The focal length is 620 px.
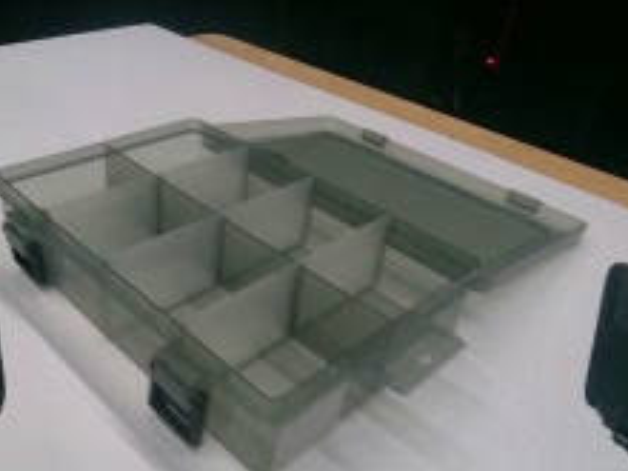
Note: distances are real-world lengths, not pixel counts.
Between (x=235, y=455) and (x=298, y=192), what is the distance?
14.3 cm

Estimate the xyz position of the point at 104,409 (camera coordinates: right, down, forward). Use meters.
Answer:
(-0.079, 0.066, 0.225)

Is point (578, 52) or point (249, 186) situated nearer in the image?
point (249, 186)

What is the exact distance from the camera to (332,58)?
1.802 metres

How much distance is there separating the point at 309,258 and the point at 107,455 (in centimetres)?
11.0

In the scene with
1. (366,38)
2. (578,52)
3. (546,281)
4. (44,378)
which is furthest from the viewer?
(366,38)

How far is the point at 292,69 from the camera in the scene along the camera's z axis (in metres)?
0.675

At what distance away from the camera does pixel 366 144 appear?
462 millimetres

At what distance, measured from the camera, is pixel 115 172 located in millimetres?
326

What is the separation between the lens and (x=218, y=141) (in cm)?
36.7

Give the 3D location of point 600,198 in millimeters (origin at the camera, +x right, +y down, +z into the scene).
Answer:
(194, -25, 451)

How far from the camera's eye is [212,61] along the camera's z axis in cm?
61.6

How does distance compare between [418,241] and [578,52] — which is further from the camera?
[578,52]

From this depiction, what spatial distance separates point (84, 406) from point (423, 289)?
158 millimetres

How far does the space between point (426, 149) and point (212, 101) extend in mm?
180

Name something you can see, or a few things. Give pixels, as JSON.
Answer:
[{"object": "box", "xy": [232, 281]}]

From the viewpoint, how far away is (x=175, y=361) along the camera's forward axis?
0.673 feet

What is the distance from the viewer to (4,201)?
27.9cm
